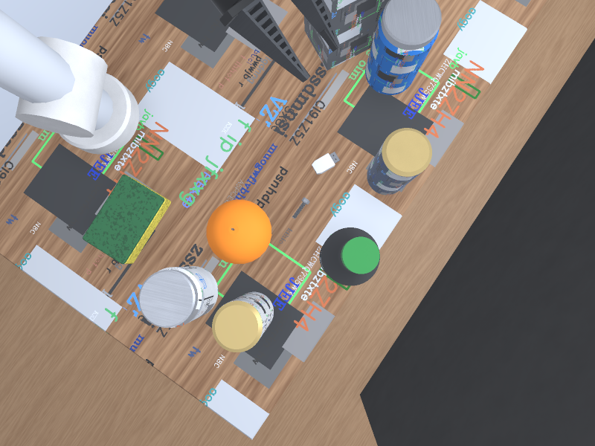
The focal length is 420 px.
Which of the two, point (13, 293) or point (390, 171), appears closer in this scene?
point (390, 171)

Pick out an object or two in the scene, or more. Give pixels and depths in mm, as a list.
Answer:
- bottle (352, 256): 339 mm
- can (399, 160): 442 mm
- plug (325, 163): 571 mm
- sponge (126, 220): 551 mm

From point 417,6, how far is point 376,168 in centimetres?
17.8

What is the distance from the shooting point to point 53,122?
0.480m

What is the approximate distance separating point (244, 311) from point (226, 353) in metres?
0.158

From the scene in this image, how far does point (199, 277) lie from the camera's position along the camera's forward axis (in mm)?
501

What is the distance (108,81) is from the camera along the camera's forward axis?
1.857 ft

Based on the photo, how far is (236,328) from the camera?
43.3cm

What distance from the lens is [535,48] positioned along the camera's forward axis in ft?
4.346

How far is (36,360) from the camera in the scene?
1293 millimetres

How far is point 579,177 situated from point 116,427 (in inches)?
54.29

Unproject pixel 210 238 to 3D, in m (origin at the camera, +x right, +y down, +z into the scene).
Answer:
(-0.106, 0.019, 0.513)

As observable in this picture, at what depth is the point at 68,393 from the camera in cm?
128.1

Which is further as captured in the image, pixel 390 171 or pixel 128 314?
pixel 128 314

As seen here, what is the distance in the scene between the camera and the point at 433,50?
0.590 metres

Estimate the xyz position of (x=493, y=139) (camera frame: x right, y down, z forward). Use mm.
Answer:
(608, -260, 1304)

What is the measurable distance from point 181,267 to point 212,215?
0.074 metres

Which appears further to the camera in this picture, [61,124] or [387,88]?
[387,88]
